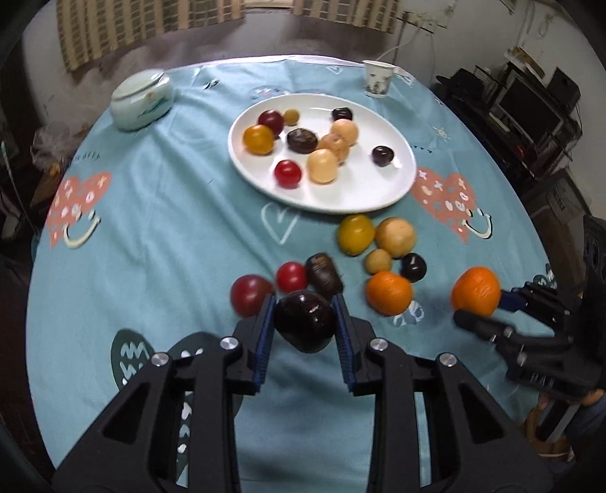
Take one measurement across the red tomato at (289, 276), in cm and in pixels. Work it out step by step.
Physical size ≈ 2.7 cm
Edge pixels: (276, 280), (306, 273)
Apparent size = √((306 - 276)² + (280 - 273)²) = 31 px
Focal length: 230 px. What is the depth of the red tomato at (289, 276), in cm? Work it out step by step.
Depth = focal length · physical size / apparent size = 230 · 2.7 / 31 = 20.0 cm
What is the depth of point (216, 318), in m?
0.193
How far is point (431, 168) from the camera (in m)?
0.330
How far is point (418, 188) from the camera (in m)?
0.303
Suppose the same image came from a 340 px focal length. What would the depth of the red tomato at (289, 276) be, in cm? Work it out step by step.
Depth = focal length · physical size / apparent size = 340 · 2.7 / 31 = 29.6 cm
